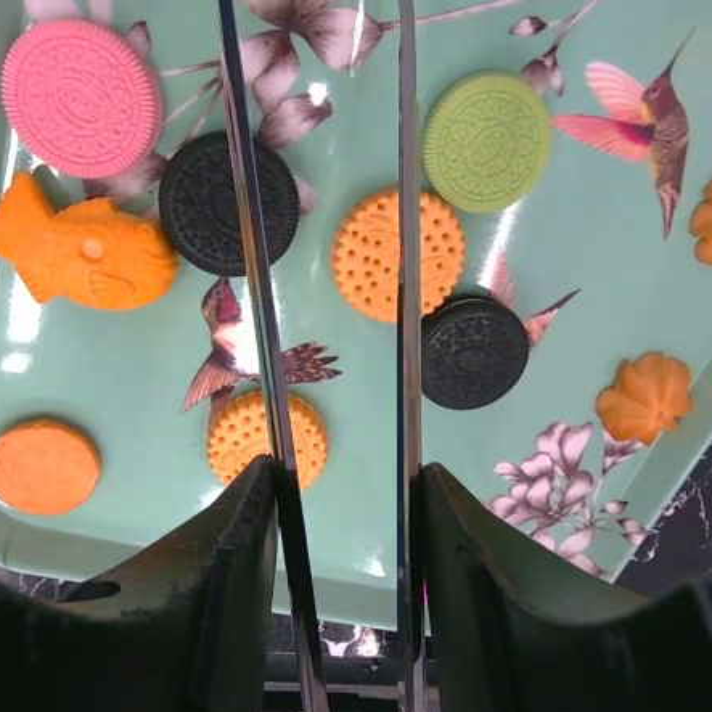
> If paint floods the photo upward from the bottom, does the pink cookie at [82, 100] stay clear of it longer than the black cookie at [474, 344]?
yes
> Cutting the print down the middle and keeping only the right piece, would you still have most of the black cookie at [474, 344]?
yes
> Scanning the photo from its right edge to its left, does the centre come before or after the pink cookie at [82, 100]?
before
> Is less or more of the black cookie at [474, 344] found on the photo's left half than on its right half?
less
